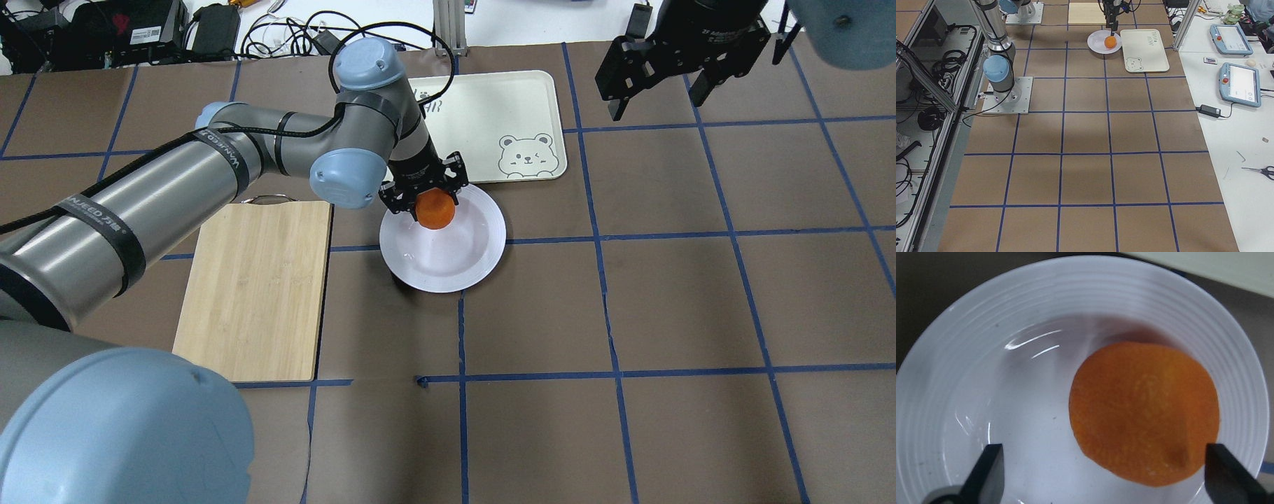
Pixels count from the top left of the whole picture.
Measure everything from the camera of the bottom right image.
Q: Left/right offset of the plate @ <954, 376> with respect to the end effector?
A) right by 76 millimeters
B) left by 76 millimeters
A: B
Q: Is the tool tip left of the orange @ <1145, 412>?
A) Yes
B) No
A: A
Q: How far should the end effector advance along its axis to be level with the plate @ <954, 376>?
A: 16 millimeters
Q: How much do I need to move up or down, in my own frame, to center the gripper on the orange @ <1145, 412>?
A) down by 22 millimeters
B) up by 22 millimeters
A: B
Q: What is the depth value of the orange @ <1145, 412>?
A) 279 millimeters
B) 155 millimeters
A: B
